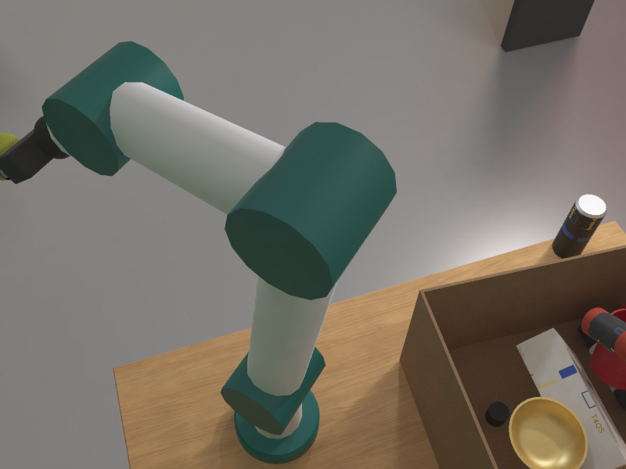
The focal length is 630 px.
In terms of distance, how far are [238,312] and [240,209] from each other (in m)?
1.378

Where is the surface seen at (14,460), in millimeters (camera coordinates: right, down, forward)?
(-735, 558, 1549)

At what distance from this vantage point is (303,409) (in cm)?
95.1

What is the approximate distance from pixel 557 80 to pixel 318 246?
7.514ft

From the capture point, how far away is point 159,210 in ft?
6.648

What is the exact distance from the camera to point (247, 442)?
3.020 ft

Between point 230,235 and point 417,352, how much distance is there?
20.31 inches

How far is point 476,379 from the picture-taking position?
3.343ft

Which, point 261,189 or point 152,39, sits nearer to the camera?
point 261,189

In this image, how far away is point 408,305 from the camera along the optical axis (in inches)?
43.44

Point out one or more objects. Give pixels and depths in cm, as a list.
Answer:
- cap (497,413): 96.0 cm
- can (579,226): 108.6 cm
- bowl (548,434): 83.2 cm

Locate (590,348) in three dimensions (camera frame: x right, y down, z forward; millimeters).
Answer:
(451, 185, 1023)

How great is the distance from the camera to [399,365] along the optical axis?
103.5cm

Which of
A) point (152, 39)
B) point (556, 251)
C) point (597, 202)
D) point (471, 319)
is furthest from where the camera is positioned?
point (152, 39)

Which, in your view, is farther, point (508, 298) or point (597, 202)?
point (597, 202)

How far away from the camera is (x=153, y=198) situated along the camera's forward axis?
205.5 centimetres

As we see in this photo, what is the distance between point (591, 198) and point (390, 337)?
0.420m

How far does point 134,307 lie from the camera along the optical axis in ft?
5.945
